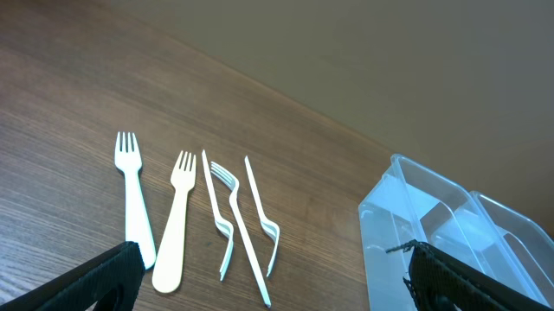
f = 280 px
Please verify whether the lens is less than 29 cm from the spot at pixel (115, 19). no
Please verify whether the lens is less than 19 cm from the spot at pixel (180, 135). no
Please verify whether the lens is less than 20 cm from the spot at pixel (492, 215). no
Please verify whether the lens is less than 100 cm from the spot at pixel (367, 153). yes
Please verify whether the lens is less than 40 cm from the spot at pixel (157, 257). yes
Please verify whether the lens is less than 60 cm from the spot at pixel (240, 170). yes
